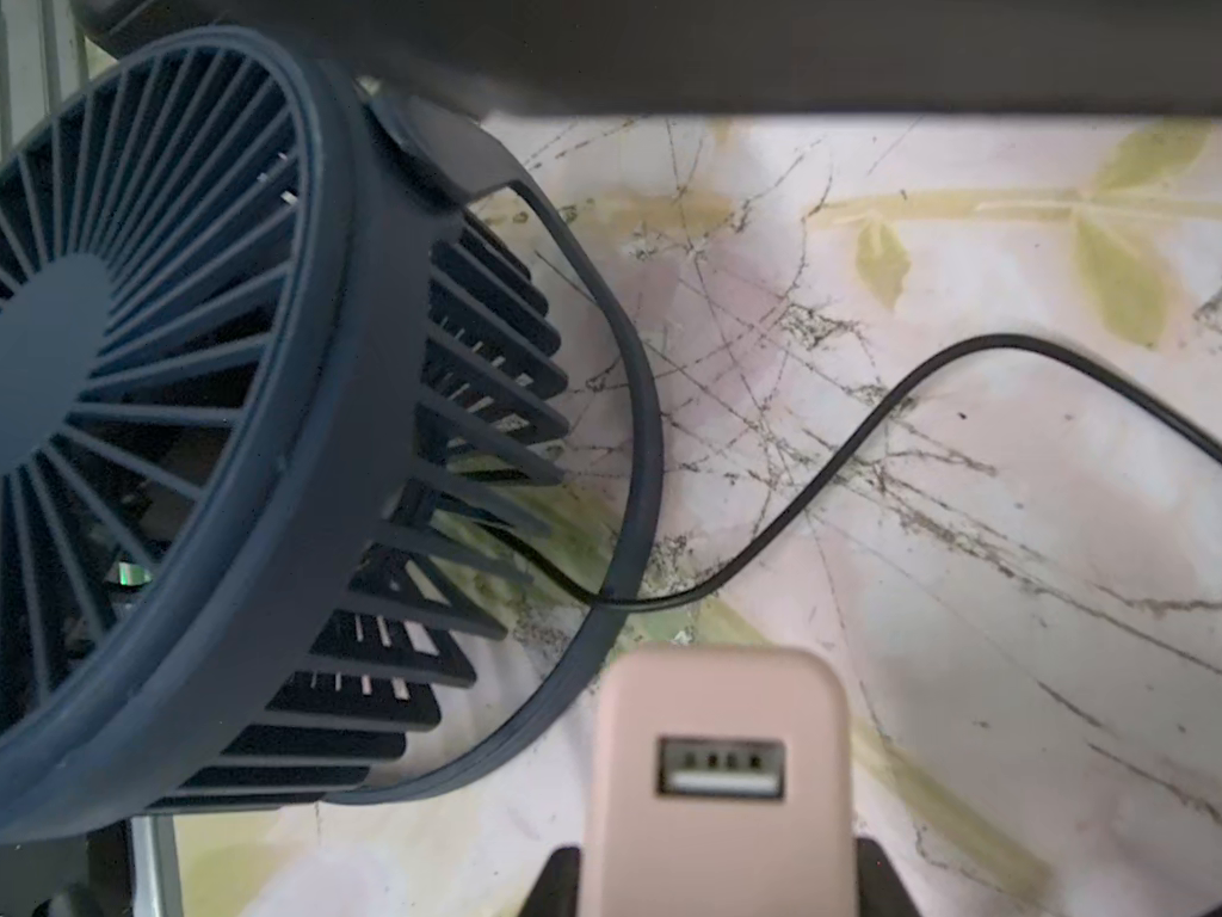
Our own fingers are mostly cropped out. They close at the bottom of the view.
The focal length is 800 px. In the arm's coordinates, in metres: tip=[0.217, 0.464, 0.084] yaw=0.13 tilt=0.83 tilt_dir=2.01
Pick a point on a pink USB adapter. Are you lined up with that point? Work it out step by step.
Pink USB adapter: at (717, 705)
Where the gripper would land, going straight down: (707, 878)
Error right in the image ≈ 0.007 m
Error up in the image ≈ 0.018 m
Image right, in the arm's axes = (cos(yaw), sin(yaw)) = (cos(0.13), sin(0.13)) = (0.992, 0.130)
Image up, in the arm's axes = (-sin(yaw), cos(yaw)) = (-0.130, 0.992)
Move = error right × image right + error up × image up = 0.007 × (0.992, 0.130) + 0.018 × (-0.130, 0.992) = (0.005, 0.019) m
Goal = tip + move = (0.217, 0.464) + (0.005, 0.019) = (0.222, 0.483) m
Distance to move = √(0.005² + 0.019²) = 0.01965 m
Lined up (within 0.02 m)? 0.01965 < 0.02, so yes
